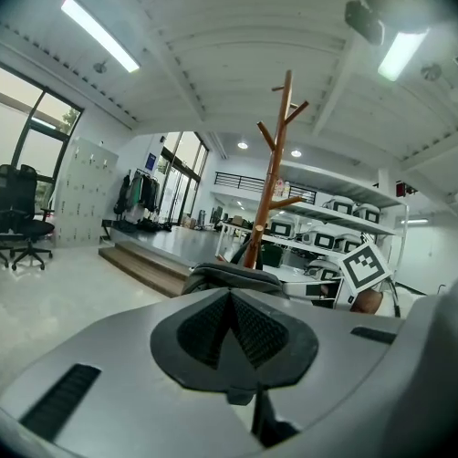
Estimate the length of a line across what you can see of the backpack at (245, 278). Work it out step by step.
True size ≈ 20.9 cm
Edge pixels: (187, 277), (279, 280)
Size in the image = √((279 − 187)² + (280 − 277)²) = 92 px
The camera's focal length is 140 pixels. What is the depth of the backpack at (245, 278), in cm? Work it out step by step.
Depth = focal length × true size ÷ size in the image = 140 × 20.9 ÷ 92 = 31.8 cm
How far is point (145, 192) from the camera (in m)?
3.19
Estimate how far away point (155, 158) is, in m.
3.65
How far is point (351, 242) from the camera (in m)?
1.31
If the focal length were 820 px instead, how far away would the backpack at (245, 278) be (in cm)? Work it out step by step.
Depth = focal length × true size ÷ size in the image = 820 × 20.9 ÷ 92 = 186.3 cm
